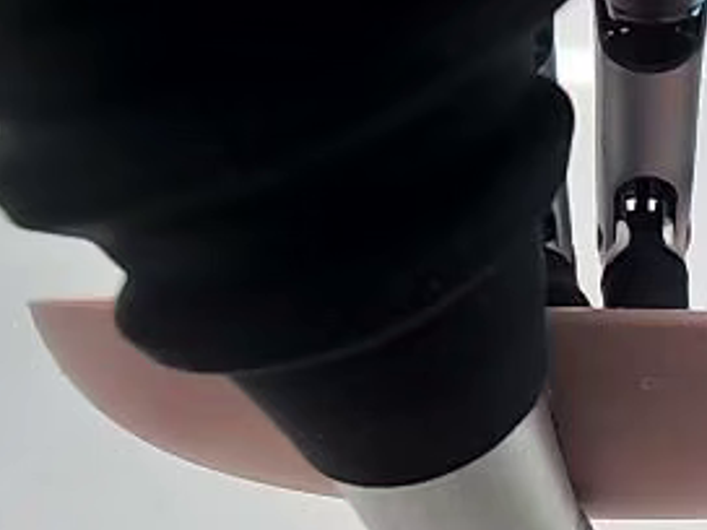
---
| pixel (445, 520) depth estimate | 8 cm |
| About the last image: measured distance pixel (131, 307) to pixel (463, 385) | 3 cm |
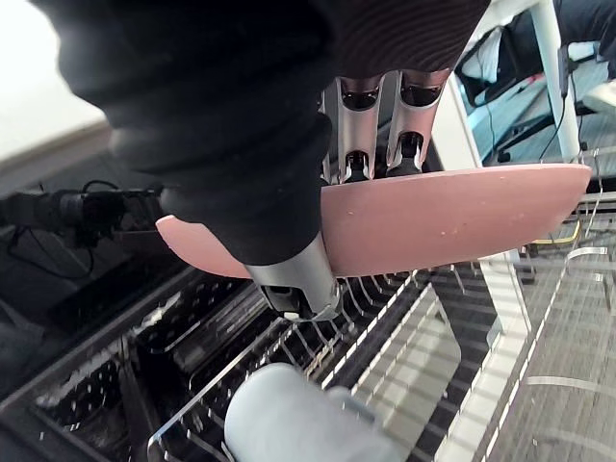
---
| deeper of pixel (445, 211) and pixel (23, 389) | Pixel (23, 389) |
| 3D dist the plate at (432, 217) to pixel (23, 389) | 27 cm |
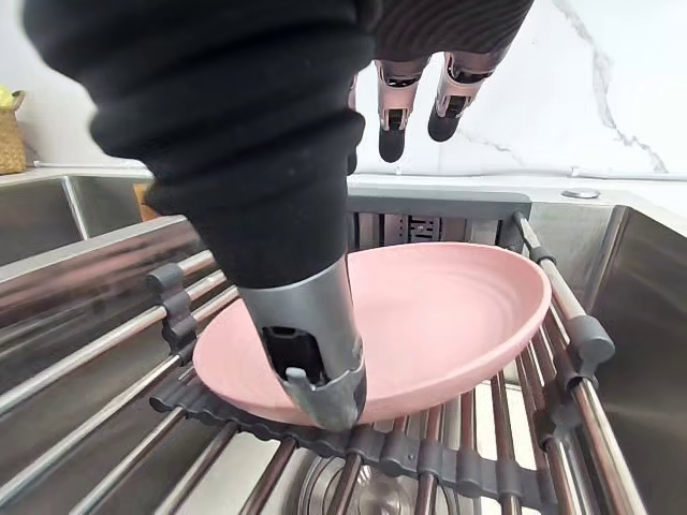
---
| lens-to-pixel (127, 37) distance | 3 cm |
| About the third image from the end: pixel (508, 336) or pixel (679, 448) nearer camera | Pixel (508, 336) |
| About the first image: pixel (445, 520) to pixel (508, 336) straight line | 3 cm |
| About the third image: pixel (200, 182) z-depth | 4 cm |
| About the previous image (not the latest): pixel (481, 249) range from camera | 10 cm |
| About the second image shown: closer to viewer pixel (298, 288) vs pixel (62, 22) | Pixel (62, 22) |
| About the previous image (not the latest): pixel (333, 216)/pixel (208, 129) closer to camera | Pixel (208, 129) |
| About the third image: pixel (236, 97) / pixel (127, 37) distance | 1 cm |
